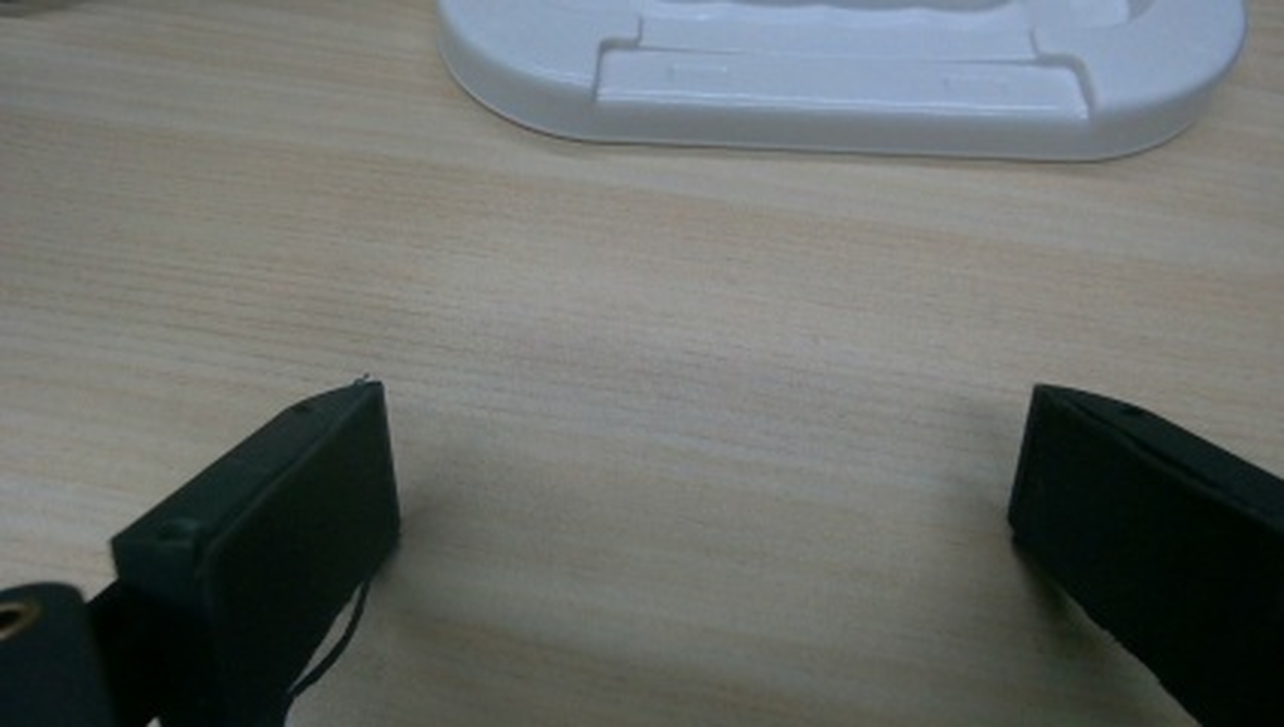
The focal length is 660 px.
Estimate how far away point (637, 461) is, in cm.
10.2
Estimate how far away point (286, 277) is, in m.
0.118
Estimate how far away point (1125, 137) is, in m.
0.126
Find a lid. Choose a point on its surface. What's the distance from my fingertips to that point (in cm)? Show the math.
Where the fingertips would meet: pixel (692, 401), depth ≈ 11.2 cm
Lid: pixel (846, 59), depth ≈ 13.0 cm
Forward = object depth - fingertip depth = 13.0 - 11.2 = 1.8 cm
Right of the fingertips ≈ 3.2 cm
Down from the fingertips ≈ -6.7 cm
Total distance = sqrt(forward^2 + right^2 + down^2) = sqrt(1.8^2 + 3.2^2 + (-6.7)^2) = 7.6 cm
